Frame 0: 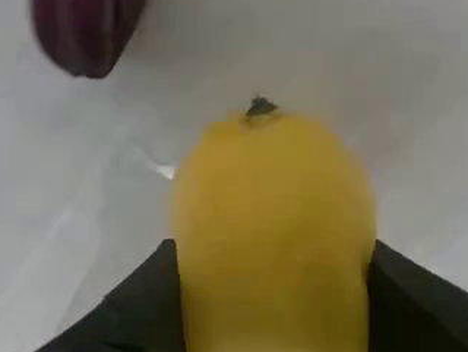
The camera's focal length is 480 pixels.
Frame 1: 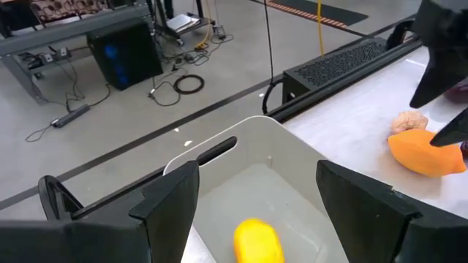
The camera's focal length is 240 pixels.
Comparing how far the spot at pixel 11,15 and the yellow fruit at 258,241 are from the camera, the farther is the spot at pixel 11,15.
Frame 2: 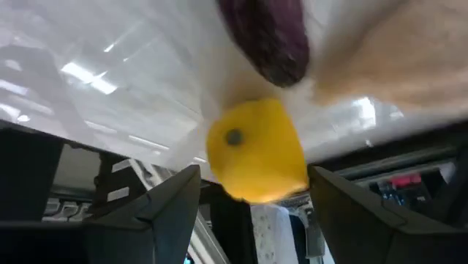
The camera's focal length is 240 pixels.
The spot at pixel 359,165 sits 7.9 inches from the camera.
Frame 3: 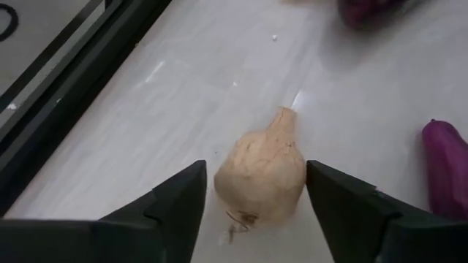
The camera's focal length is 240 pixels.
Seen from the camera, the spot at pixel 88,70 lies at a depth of 5.8 inches.
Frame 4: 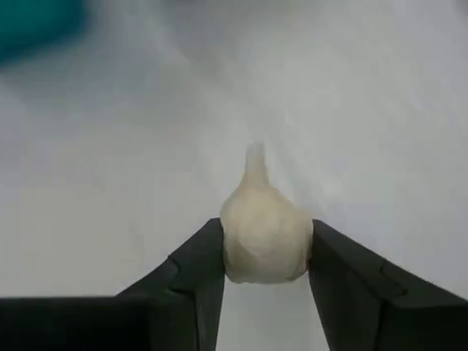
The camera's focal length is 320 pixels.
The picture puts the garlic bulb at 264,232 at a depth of 3.4 inches.
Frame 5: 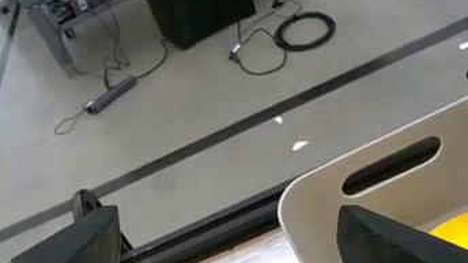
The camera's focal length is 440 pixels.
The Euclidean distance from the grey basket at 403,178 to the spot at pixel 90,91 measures 92.8 inches.
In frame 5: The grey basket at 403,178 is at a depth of 10.0 inches.
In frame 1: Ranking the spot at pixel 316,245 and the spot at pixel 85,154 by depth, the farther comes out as the spot at pixel 85,154.
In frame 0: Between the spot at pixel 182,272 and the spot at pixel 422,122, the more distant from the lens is the spot at pixel 422,122.
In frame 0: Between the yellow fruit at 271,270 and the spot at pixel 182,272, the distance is 0.7 inches.
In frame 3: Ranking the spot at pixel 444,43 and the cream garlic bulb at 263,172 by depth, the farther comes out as the spot at pixel 444,43.
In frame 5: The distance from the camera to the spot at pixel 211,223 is 12.3 inches.
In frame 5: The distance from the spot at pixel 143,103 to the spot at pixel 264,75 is 24.0 inches.
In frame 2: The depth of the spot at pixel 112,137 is 5.6 inches.
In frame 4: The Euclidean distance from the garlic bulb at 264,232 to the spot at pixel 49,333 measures 2.4 inches.
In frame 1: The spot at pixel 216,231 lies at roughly 10.7 inches from the camera.
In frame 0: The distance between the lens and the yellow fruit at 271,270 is 3.4 inches.
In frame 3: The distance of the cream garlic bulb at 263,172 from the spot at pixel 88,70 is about 5.0 inches.
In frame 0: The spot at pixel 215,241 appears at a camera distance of 3.5 inches.
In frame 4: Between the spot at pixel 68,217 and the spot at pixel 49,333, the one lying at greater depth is the spot at pixel 68,217.
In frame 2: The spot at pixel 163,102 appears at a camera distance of 4.6 inches.
